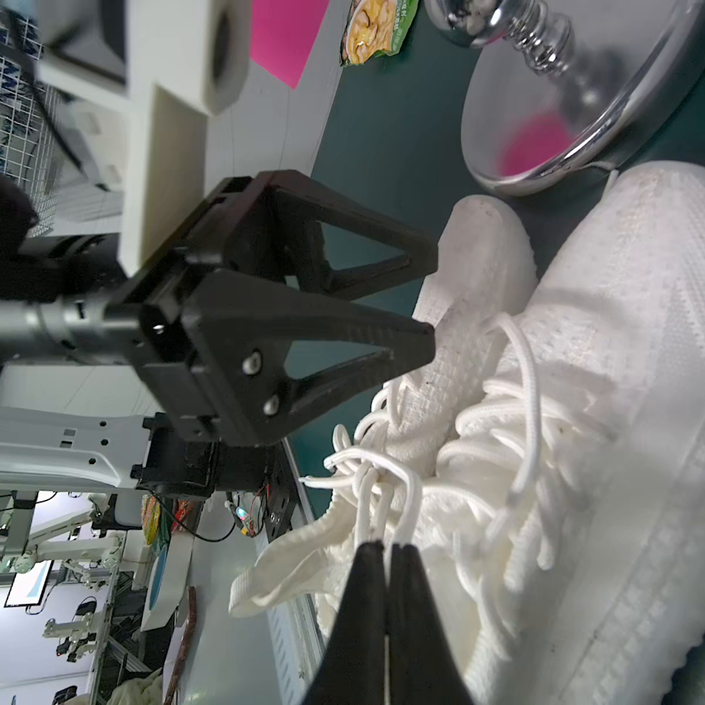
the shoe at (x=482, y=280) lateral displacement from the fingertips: Right 0.053 m
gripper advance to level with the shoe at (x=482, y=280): 0.132 m
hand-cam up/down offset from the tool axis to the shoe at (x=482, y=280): Up 0.026 m
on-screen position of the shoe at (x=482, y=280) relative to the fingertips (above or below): Above
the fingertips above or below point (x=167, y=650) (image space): Above
